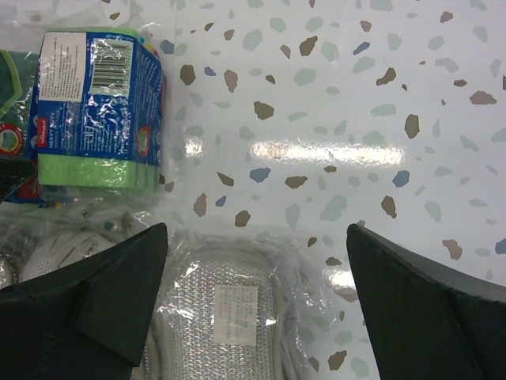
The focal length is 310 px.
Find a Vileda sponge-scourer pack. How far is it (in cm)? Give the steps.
Pixel: (103, 78)
Endpoints: (96, 29), (104, 189)
Apparent size = √((104 − 96)² + (189 − 29)²) = 160 px
True size ≈ 11.5 cm
Distance = focal length × true size ÷ apparent size = 310 × 11.5 ÷ 160 = 22.3 cm
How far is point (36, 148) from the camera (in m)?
0.233
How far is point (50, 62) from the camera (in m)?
0.224
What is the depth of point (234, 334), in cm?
21.2
